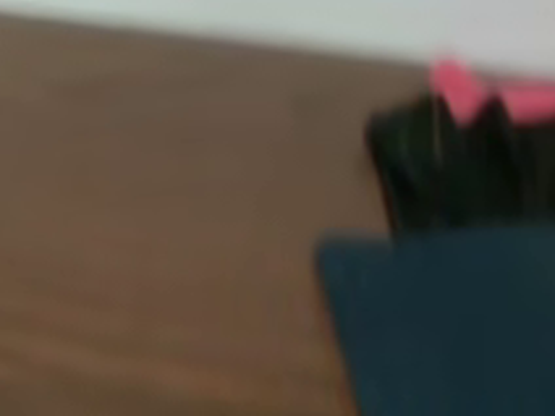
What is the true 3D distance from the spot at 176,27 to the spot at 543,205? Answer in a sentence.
My estimate is 27.7 centimeters.
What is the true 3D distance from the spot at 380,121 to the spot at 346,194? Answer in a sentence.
My estimate is 6.0 centimeters.
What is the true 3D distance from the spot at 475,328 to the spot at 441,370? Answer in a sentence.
My estimate is 2.9 centimeters.
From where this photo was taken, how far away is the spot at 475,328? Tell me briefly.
Roughly 36.0 centimeters.
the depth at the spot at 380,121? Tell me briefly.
48.3 centimeters, roughly.
